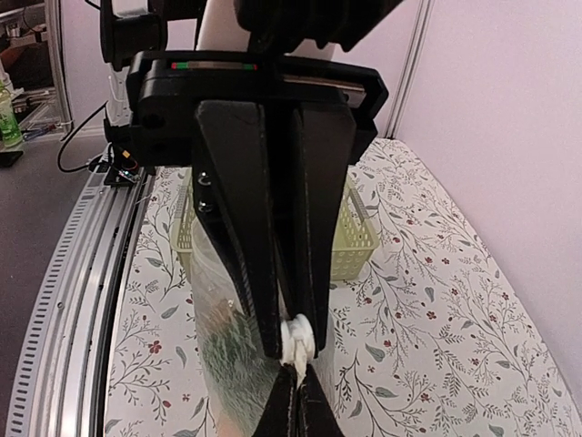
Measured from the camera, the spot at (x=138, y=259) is 45.9 cm away.
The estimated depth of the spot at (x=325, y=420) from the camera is 6.2 cm.
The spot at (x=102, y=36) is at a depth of 32.5 cm.
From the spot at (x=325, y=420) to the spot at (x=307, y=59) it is 11.7 cm.
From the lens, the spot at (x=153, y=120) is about 9.3 cm away.
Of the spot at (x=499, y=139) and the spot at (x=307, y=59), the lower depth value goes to the spot at (x=307, y=59).
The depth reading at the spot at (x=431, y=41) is 72.9 cm.
